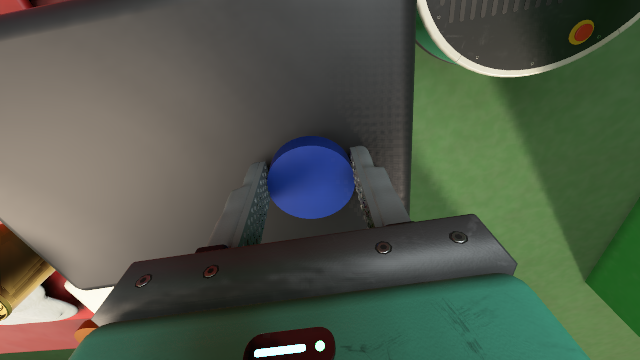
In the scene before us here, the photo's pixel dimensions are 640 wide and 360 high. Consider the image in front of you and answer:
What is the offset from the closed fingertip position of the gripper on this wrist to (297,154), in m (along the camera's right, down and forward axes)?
(-0.006, -0.006, -0.021)

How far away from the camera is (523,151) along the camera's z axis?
101.4 cm

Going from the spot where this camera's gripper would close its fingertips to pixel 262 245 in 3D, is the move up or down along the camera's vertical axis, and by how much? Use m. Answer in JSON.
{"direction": "down", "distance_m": 0.029}

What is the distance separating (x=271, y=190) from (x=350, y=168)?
1.99 inches

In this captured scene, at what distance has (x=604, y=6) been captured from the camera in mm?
532

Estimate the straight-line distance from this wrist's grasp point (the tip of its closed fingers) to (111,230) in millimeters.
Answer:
155

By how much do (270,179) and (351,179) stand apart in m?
0.05

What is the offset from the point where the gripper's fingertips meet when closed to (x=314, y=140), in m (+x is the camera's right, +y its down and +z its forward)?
(0.003, -0.015, -0.017)

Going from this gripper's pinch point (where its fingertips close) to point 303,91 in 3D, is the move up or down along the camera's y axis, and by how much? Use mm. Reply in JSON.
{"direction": "up", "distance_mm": 41}

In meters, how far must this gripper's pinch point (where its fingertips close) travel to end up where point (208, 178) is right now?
0.07

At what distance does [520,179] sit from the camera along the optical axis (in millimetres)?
1086

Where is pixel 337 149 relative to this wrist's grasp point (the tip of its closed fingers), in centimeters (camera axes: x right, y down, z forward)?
(1.7, -1.0, -1.6)

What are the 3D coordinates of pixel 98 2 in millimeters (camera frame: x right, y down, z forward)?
(-102, -82, 116)

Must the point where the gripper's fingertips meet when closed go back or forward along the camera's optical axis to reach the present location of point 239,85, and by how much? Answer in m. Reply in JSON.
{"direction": "back", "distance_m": 0.029}

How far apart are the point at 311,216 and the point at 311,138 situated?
5.3 centimetres

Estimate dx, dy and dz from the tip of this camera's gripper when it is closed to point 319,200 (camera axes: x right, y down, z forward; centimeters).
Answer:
(0.6, 2.1, -0.3)

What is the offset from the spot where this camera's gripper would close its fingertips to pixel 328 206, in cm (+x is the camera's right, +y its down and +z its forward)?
(1.2, 2.6, 0.0)

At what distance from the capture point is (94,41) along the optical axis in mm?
122

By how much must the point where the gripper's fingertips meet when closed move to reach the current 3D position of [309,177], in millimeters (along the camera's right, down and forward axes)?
(0, 7, -12)

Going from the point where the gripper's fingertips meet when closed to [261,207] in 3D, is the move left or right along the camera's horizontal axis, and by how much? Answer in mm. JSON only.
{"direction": "left", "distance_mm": 25}
